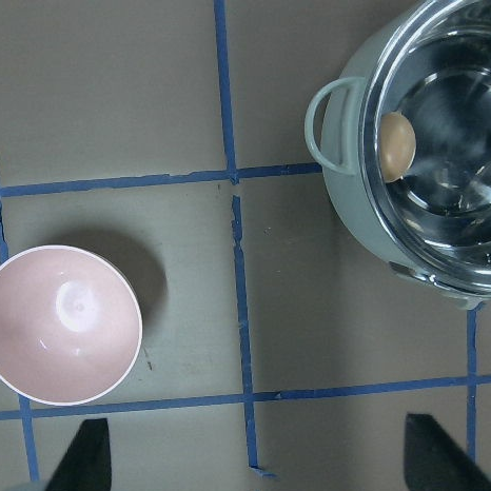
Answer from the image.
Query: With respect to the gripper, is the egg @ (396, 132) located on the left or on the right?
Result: I'm going with right.
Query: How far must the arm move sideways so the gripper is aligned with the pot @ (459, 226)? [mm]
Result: From here, 212 mm to the right.
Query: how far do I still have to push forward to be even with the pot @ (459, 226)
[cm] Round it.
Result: The pot @ (459, 226) is 30 cm ahead.
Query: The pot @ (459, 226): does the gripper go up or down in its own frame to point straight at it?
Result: It's up.
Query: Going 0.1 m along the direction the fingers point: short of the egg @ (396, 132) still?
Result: yes
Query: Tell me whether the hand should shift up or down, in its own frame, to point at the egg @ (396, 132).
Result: Shift up.
